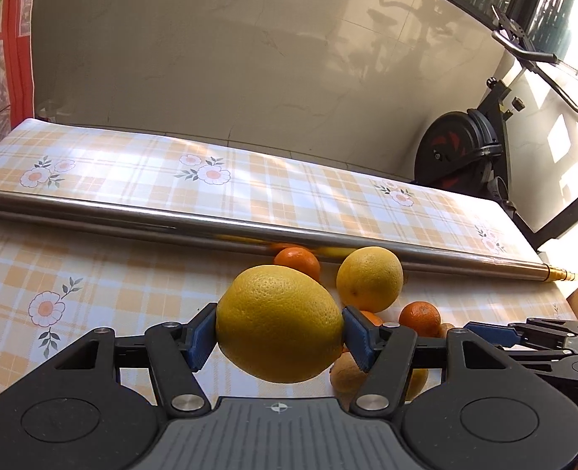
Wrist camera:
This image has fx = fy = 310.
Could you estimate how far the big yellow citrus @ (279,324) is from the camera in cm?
11.5 cm
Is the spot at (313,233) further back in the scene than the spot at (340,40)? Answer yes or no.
no
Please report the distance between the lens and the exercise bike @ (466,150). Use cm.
110.5 cm
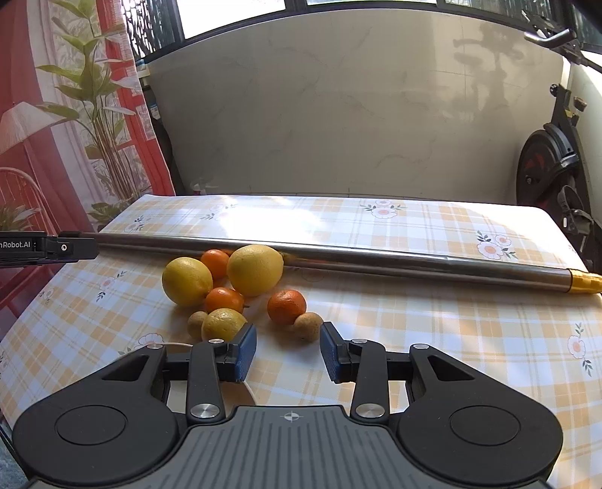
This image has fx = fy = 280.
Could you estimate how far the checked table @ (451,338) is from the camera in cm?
22.7 cm
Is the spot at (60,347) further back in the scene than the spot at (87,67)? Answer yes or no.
no
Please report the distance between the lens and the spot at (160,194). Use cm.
103.0 cm
